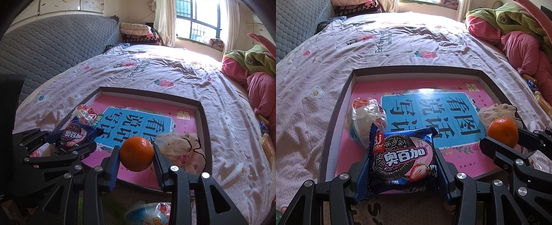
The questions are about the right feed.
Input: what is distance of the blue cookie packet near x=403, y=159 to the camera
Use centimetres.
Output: I'd say 9.5 centimetres.
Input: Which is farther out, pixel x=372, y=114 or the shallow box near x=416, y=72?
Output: The shallow box near x=416, y=72, it's more distant.
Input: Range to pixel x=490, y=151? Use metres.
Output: 0.103 metres from the camera.
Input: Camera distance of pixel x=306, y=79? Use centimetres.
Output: Its depth is about 23.1 centimetres.
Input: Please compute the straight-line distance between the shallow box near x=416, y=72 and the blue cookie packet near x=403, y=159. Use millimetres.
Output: Around 209 millimetres.
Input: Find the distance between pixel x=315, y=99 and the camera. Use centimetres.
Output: Pixel x=315, y=99 sits about 19.3 centimetres away.
